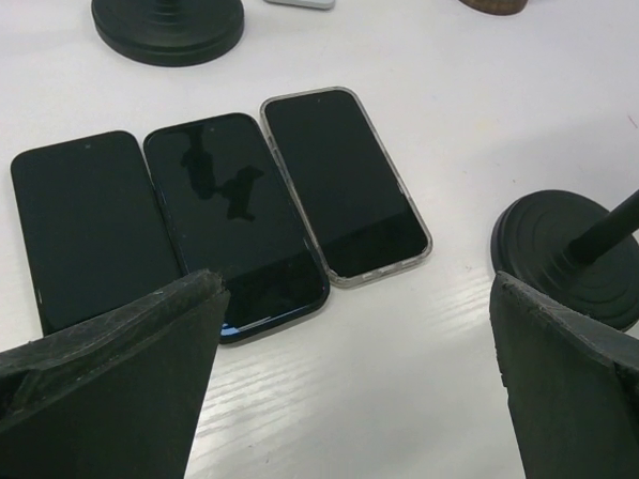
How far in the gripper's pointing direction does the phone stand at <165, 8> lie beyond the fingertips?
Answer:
Around 0.267 m.
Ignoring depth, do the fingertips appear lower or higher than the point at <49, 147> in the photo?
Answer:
Lower.
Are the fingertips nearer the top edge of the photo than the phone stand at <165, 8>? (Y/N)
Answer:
N.
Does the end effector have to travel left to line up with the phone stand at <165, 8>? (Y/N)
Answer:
Y.
